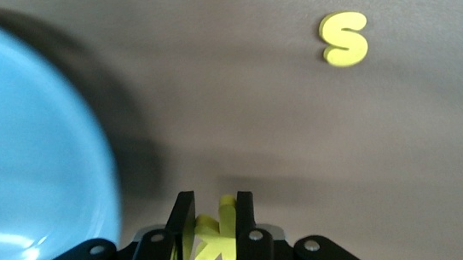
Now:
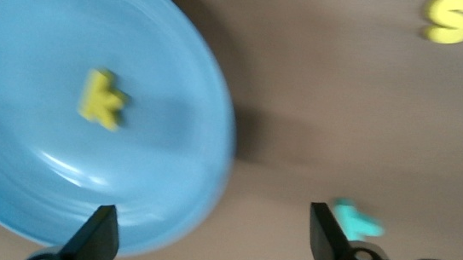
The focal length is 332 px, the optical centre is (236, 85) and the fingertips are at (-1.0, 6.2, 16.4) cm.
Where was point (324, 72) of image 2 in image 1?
[219, 104]
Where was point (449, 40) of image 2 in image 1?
[346, 62]
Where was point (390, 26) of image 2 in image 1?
[283, 51]
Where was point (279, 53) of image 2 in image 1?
[165, 86]
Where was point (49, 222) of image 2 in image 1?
out of view
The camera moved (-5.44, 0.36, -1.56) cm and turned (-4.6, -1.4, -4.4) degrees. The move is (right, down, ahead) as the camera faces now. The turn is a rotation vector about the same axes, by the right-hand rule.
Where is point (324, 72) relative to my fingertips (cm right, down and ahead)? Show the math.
In image 1: (219, 104)
Lens distortion: small
With the camera's turn undone = (219, 104) rotated by (4.6, 1.4, 4.4) degrees = (227, 76)
Disparity in x = 227 - 324 = -97 px
Pixels from centre = 227 - 236 = -9 px
Depth = (focal length * move right - pixels from centre * move ahead) / disparity = (332 * (-5.44) - (-9) * (-1.56)) / (-97) = (-1806.08 - 14.04) / (-97) = -1820.12 / (-97) = 18.8 cm
Right of the camera = (x - centre x) * depth / focal length = (324 - 236) * 18.8 / 332 = 5.0 cm
Down from the camera = (y - centre y) * depth / focal length = (72 - 85) * 18.8 / 332 = -0.7 cm
From the fingertips = (right, down, depth) - fingertips = (5.0, -0.7, 18.8) - (-1.0, 6.2, 16.4) = (6.0, -6.9, 2.4) cm
Between the fingers? no
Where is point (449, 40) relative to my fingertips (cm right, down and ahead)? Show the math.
In image 1: (346, 62)
Lens distortion: small
With the camera's turn undone = (346, 62) rotated by (4.6, 1.4, 4.4) degrees = (358, 44)
Disparity in x = 358 - 449 = -91 px
Pixels from centre = 358 - 236 = 122 px
Depth = (focal length * move right - pixels from centre * move ahead) / disparity = (332 * (-5.44) - 122 * (-1.56)) / (-91) = (-1806.08 - (-190.32)) / (-91) = -1615.76 / (-91) = 17.8 cm
Right of the camera: about 11.6 cm
Down from the camera: about -2.4 cm
From the fingertips = (right, down, depth) - fingertips = (11.6, -2.4, 17.8) - (-1.0, 6.2, 16.4) = (12.6, -8.6, 1.4) cm
Between the fingers? no
